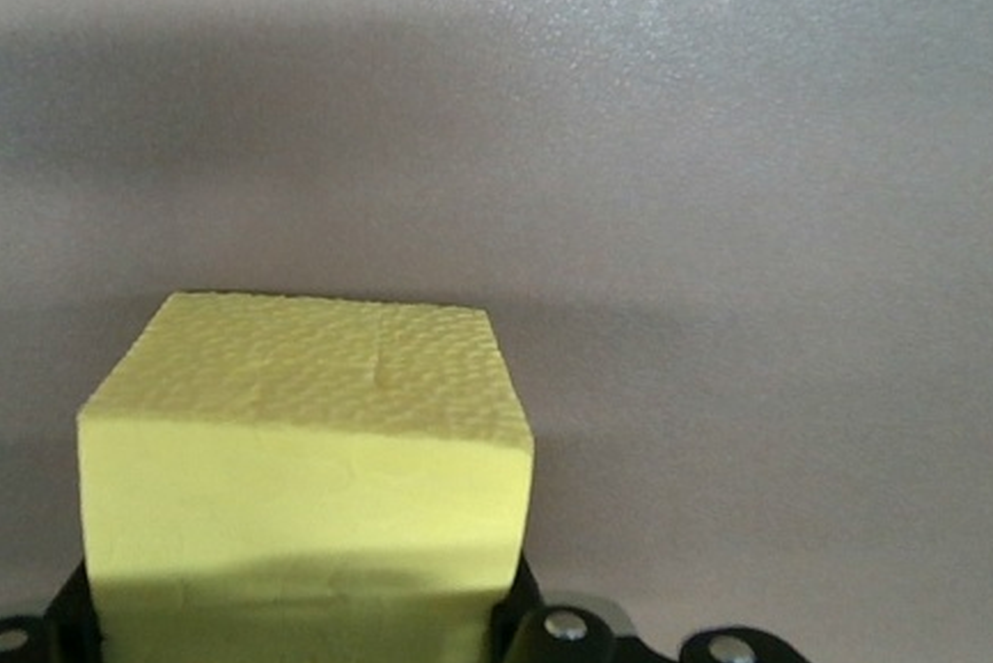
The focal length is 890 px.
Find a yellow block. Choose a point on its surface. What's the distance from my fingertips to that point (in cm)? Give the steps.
Where the fingertips would meet: at (311, 538), depth ~ 16.4 cm
Yellow block: at (306, 469), depth ~ 11.3 cm
Forward = object depth - fingertip depth = 11.3 - 16.4 = -5.1 cm
Right of the fingertips ~ 0.3 cm
Down from the fingertips ~ -2.7 cm
Total distance = sqrt(forward**2 + right**2 + down**2) = sqrt((-5.1)**2 + 0.3**2 + (-2.7)**2) = 5.8 cm
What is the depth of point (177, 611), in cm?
11.8
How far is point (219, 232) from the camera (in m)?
0.166
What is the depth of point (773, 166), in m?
0.161
